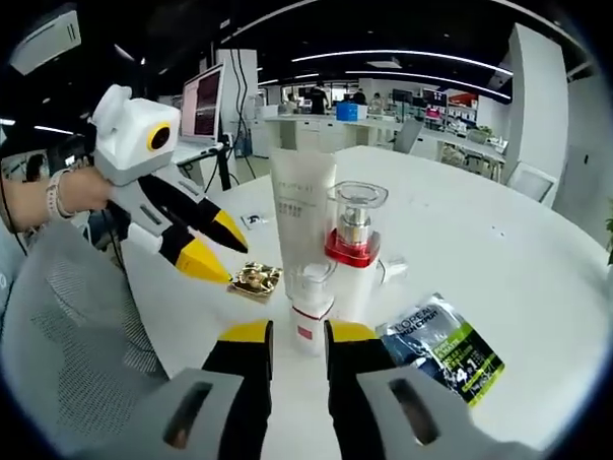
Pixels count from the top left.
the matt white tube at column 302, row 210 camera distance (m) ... 0.16
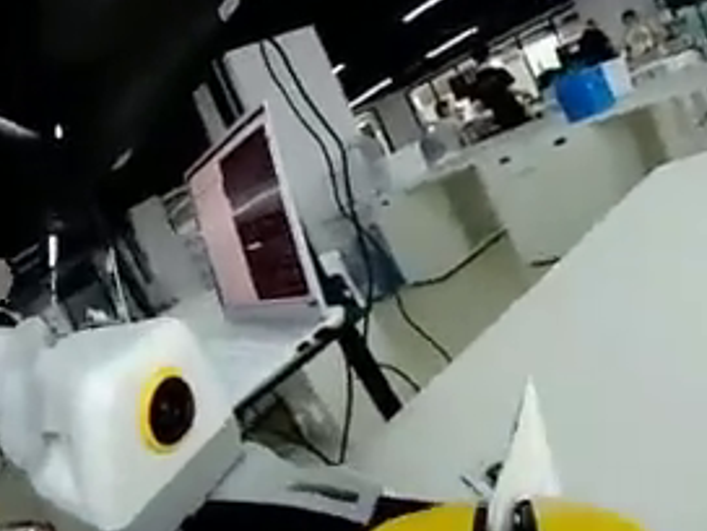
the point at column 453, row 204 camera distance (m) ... 3.88
